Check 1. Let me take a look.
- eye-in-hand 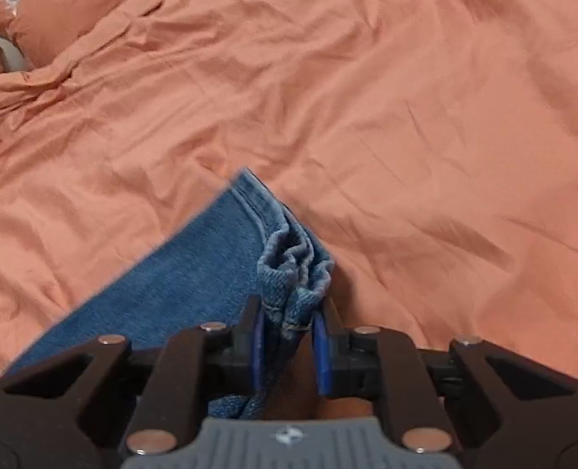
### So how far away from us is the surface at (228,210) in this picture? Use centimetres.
28.1 cm

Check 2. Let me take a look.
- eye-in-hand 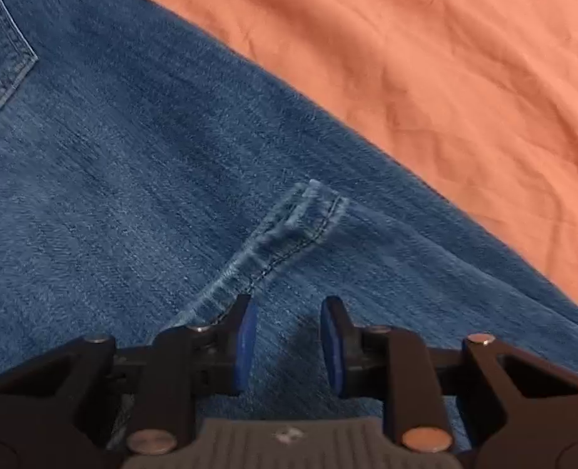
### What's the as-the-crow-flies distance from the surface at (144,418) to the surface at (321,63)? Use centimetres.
24.3 cm

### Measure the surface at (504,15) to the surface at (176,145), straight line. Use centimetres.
27.5 cm

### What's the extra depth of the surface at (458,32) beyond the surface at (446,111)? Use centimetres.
4.0 cm

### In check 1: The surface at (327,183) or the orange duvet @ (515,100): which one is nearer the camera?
the orange duvet @ (515,100)

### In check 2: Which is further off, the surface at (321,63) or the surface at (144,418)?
the surface at (321,63)

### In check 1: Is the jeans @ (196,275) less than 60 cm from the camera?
yes

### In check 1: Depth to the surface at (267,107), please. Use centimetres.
35.1 cm

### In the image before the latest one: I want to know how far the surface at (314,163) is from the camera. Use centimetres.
29.7 cm

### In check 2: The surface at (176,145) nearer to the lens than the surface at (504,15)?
yes

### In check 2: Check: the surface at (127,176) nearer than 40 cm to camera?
yes

